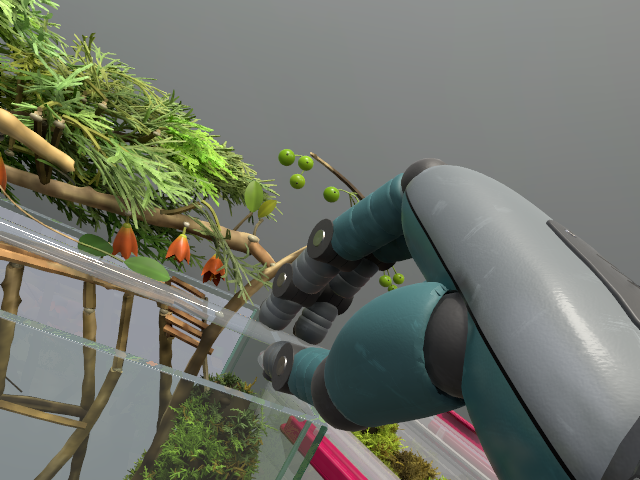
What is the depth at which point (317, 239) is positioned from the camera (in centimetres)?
17.3

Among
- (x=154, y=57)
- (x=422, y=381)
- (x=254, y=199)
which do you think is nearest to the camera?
(x=422, y=381)

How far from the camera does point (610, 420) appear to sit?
0.067 meters

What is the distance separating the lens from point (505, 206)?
0.358 feet

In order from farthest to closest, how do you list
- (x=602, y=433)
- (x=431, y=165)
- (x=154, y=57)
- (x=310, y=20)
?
(x=310, y=20) → (x=154, y=57) → (x=431, y=165) → (x=602, y=433)

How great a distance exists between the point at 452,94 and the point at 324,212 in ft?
0.745

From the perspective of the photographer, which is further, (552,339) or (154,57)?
(154,57)

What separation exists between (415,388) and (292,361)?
67 millimetres

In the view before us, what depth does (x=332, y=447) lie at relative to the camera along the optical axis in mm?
290

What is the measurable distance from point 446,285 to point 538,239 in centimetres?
2.1

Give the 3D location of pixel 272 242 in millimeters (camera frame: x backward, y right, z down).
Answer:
(-586, -58, 3)

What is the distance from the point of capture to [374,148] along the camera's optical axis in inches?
23.62

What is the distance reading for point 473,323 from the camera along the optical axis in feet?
0.297

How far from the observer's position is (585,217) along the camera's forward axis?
2.380ft

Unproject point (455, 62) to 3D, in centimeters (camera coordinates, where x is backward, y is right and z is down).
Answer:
(-60.8, 17.3, -22.7)

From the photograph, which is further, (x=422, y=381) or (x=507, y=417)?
(x=422, y=381)

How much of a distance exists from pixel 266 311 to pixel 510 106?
0.575 meters

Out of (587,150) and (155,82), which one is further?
(587,150)

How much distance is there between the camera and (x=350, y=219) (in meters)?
0.160

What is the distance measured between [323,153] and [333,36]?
0.135 meters

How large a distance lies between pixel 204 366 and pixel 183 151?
127 millimetres

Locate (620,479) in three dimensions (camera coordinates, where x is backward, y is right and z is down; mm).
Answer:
(-62, 39, 31)

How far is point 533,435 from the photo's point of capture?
0.239ft
